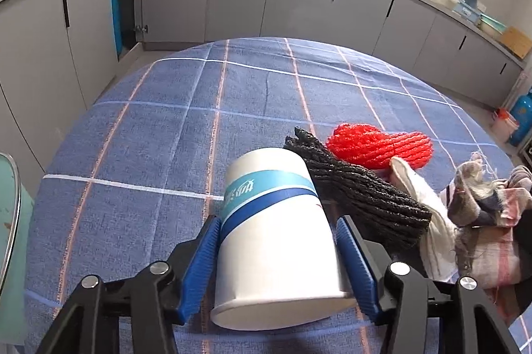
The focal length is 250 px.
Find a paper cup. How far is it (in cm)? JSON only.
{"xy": [280, 275], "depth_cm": 7.9}
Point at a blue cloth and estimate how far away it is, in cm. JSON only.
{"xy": [130, 186], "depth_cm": 15.0}
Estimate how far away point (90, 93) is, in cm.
90.4
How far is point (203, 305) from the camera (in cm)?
11.3
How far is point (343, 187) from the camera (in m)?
0.162
